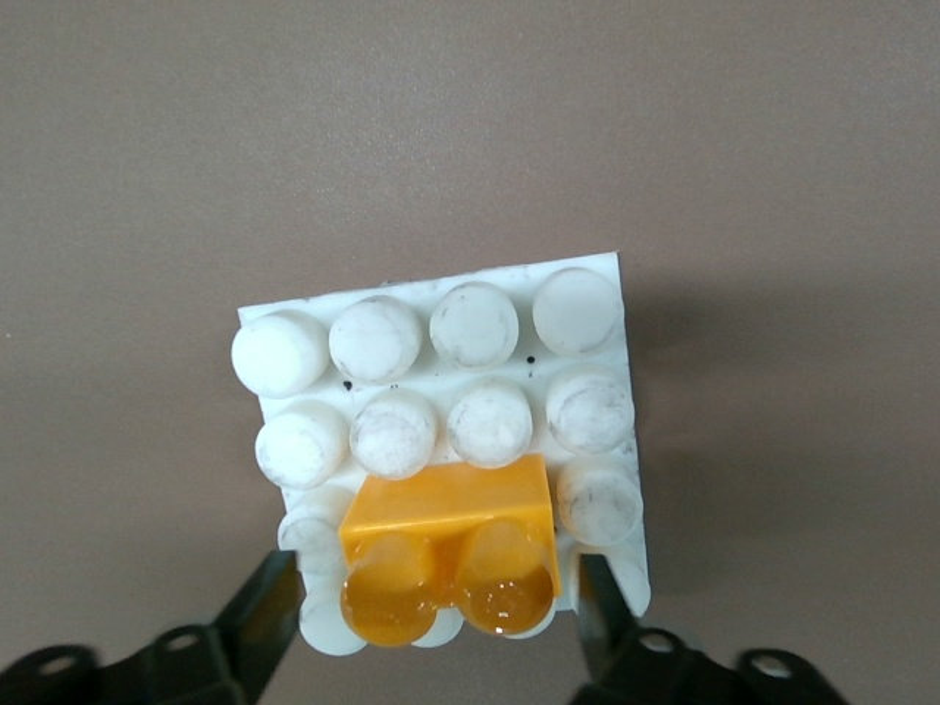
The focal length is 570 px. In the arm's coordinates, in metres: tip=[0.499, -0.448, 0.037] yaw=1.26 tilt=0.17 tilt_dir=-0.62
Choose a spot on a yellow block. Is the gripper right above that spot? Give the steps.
Yellow block: at (450, 551)
Where the gripper would land: (438, 574)
Gap right in the image ~ 0.004 m
Gap up in the image ~ 0.011 m
Image right, in the arm's axes = (cos(yaw), sin(yaw)) = (cos(1.26), sin(1.26)) = (0.306, 0.952)
Image up, in the arm's axes = (-sin(yaw), cos(yaw)) = (-0.952, 0.306)
Move = gap right * image right + gap up * image up = 0.004 * (0.306, 0.952) + 0.011 * (-0.952, 0.306) = (-0.009, 0.007) m
Goal = tip + move = (0.499, -0.448) + (-0.009, 0.007) = (0.490, -0.441) m
Length of the move = sqrt((-0.009)**2 + 0.007**2) = 0.011 m
Lined up (within 0.02 m)? 0.011 < 0.02, so yes
